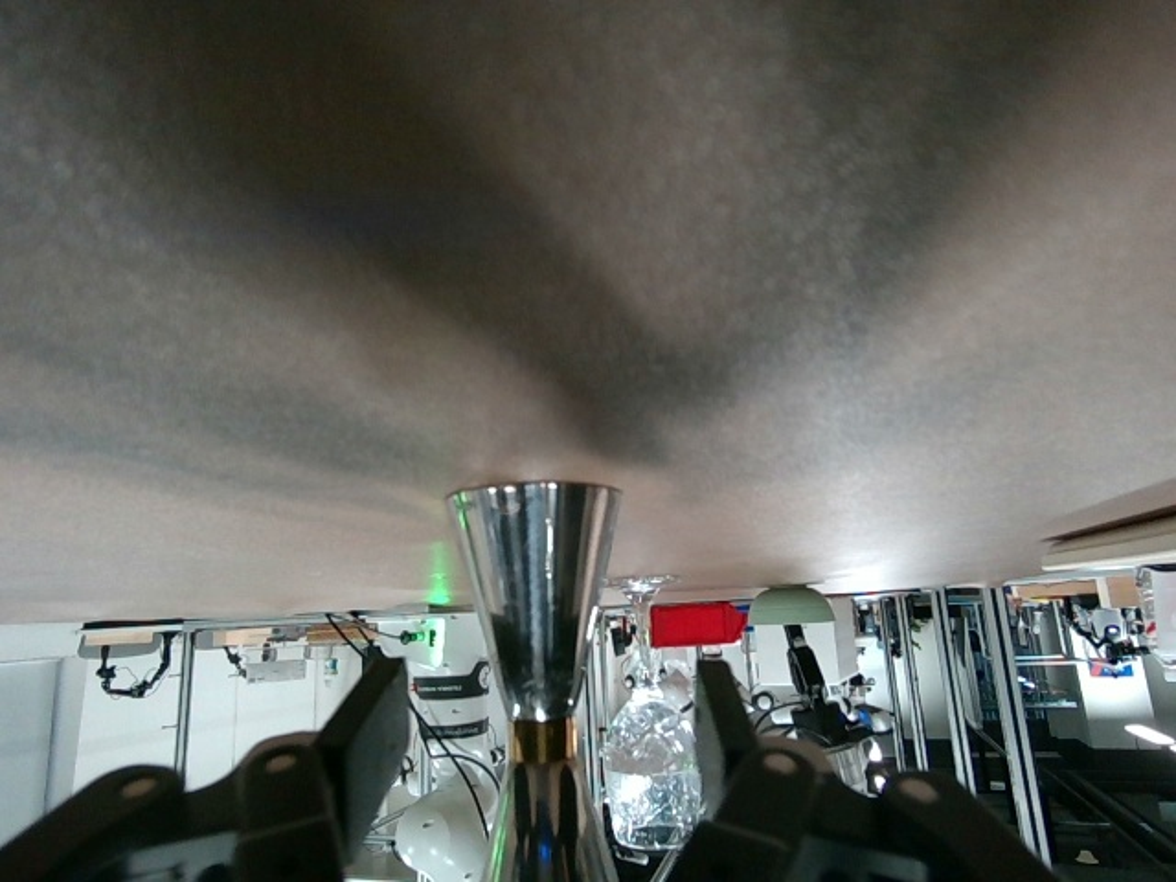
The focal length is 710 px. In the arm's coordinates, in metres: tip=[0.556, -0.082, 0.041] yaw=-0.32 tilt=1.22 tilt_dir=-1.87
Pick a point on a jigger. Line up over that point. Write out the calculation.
Jigger: pixel (530, 579)
Spot straight below the gripper: (538, 525)
Offset right in the image ≈ -0.001 m
Offset up in the image ≈ 0.023 m (measured in the arm's xy plane; from this camera angle, the point appears below the landing spot)
Image right, in the arm's axes = (cos(yaw), sin(yaw)) = (cos(-0.32), sin(-0.32)) = (0.949, -0.315)
Image up, in the arm's axes = (-sin(yaw), cos(yaw)) = (0.315, 0.949)
Move = offset right × image right + offset up × image up = -0.001 × (0.949, -0.315) + 0.023 × (0.315, 0.949) = (0.006, 0.022) m
Target = tip + move = (0.556, -0.082) + (0.006, 0.022) = (0.562, -0.060) m
Distance to move = √(0.006² + 0.022²) = 0.023 m
Already lined up (within 0.02 m)? 0.023 ≥ 0.02, so no
